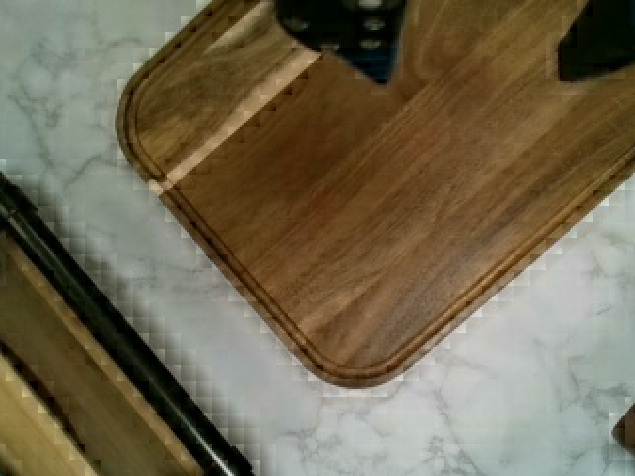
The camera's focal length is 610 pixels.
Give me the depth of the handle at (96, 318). The depth is 40.1 cm.
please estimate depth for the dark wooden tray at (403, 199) About 45.4 cm.
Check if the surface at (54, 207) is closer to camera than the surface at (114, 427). Nope.
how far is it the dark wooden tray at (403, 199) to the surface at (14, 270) ~28.2 cm
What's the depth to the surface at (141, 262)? The surface at (141, 262) sits about 49.5 cm away.
